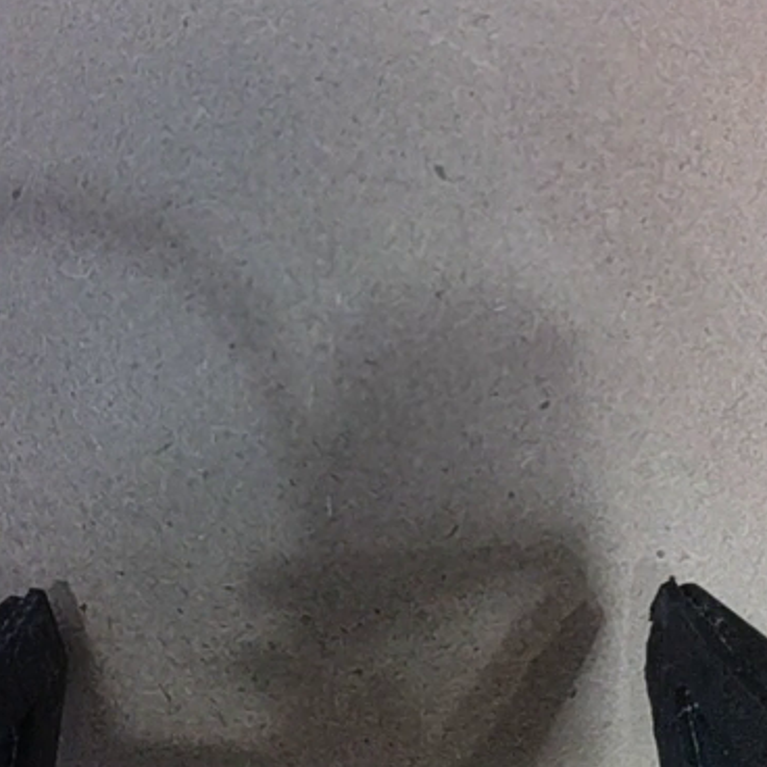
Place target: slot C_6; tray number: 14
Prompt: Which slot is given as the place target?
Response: The place target is slot C_6.

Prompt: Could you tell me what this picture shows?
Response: It shows a plain, speckled greyish surface with soft shadows across it and two dark gripper fingertips at the bottom corners.

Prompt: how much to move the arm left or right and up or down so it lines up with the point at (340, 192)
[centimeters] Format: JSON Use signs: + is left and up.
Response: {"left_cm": 0.1, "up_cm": 4.9}

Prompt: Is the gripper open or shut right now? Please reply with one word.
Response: Open

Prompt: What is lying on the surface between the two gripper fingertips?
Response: There is no object between the fingertips, only shadows on the speckled surface.

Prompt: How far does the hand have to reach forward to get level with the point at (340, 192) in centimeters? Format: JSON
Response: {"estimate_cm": 4.6}

